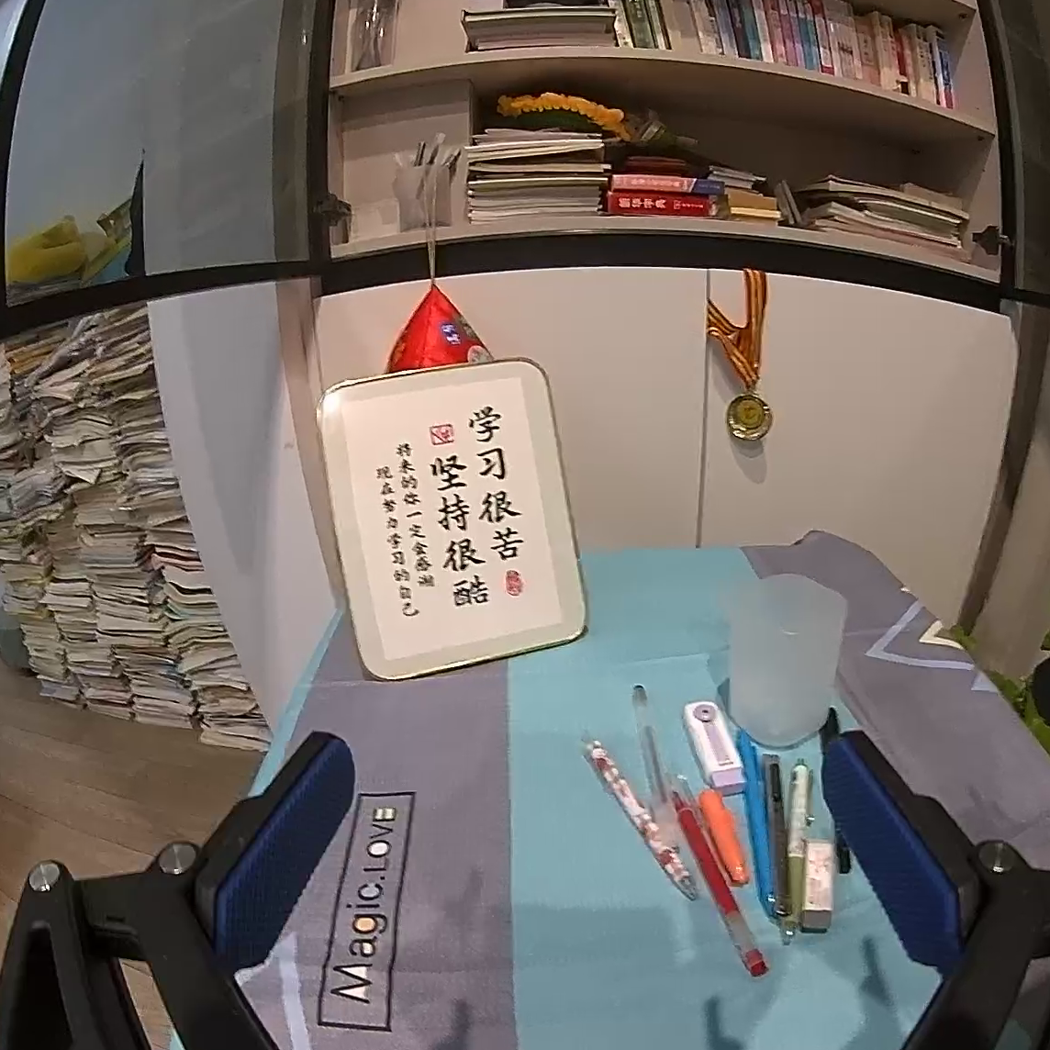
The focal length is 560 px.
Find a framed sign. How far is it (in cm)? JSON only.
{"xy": [452, 521], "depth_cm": 43.3}
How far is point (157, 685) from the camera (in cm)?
96.3
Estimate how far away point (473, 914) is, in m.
0.256
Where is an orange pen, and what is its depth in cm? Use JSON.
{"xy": [718, 820], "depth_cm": 30.0}
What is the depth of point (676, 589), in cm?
54.4
